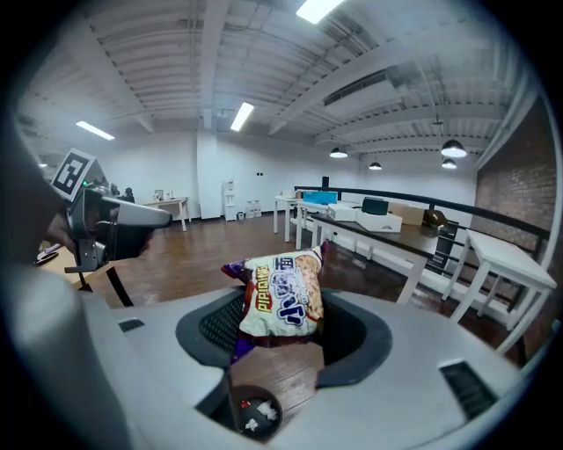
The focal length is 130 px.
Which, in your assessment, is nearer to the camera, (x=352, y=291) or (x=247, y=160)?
(x=352, y=291)

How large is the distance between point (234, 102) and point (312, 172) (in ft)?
11.781

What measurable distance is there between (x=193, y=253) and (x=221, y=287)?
964 millimetres

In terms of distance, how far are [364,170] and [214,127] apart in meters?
6.396

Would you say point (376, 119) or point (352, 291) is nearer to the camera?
point (352, 291)

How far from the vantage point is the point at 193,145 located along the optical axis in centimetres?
293.2

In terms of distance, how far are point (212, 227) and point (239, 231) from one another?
800 mm

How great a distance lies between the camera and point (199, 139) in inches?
110.67

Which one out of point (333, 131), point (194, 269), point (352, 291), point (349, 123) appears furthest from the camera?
point (333, 131)

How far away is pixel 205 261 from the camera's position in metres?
1.570

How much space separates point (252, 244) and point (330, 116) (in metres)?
3.739

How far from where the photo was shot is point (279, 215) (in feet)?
13.883

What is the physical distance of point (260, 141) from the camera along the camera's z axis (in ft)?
12.351

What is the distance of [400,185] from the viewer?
406.0cm

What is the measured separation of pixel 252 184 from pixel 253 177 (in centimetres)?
20.2

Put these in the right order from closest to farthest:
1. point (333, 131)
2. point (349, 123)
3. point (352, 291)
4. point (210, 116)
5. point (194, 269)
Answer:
point (352, 291), point (194, 269), point (210, 116), point (349, 123), point (333, 131)

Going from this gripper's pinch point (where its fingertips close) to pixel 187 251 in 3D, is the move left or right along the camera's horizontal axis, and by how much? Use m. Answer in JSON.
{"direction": "left", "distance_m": 1.447}

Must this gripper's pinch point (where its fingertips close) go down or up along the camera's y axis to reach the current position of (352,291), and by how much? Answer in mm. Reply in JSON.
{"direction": "down", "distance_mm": 612}

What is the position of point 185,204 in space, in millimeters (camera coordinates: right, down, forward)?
(-2737, -522, 3240)

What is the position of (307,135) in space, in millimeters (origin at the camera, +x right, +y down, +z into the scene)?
(924, -3229, 4370)

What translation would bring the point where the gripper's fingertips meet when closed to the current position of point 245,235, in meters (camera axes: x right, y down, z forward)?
(-0.710, 0.188, 2.437)

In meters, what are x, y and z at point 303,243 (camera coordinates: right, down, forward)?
(0.350, 0.344, 2.229)

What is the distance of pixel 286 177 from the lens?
177.48 inches

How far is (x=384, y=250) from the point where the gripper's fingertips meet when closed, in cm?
65.7

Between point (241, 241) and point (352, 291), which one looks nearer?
point (352, 291)

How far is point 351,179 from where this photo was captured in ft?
20.130

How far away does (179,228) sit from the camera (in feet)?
9.325
